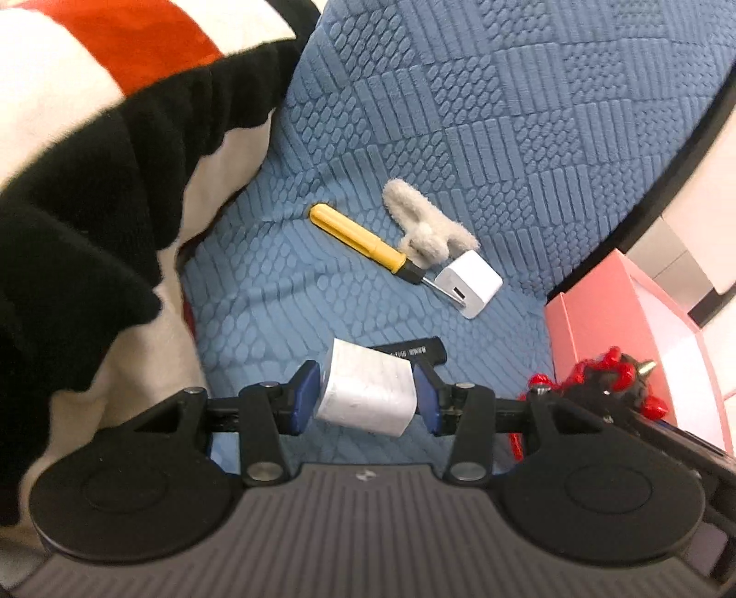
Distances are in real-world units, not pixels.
point <631, 109> → point <318, 33> length: 30.0 cm
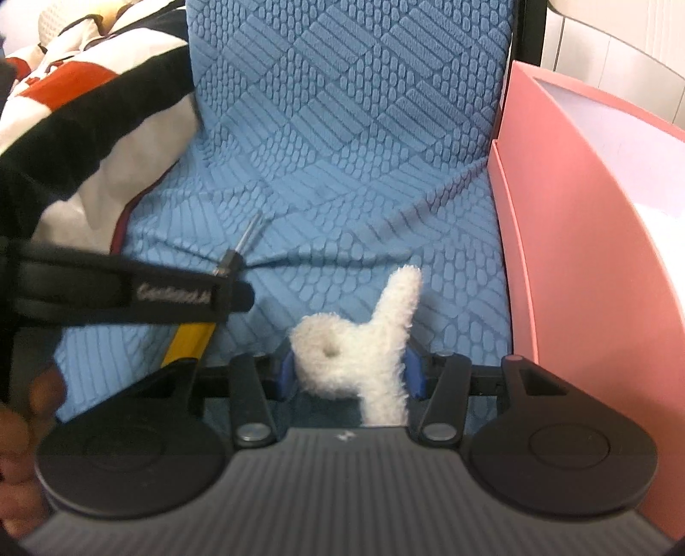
point <292, 278> → point <374, 492> length: 20.4 cm
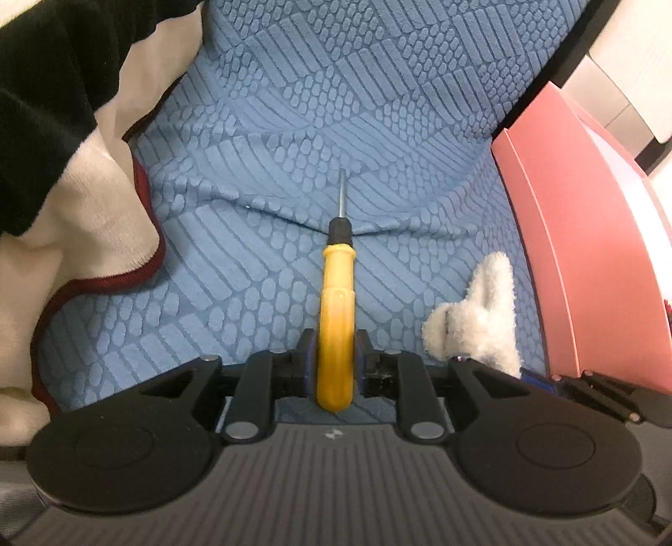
point <341, 384> → point <259, 319> length: 6.7 cm
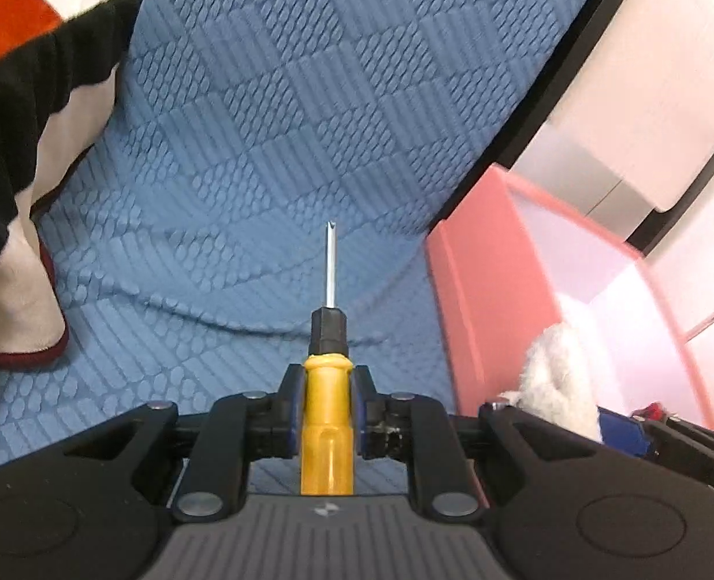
point <426, 333> → point <676, 402> length: 35.0 cm
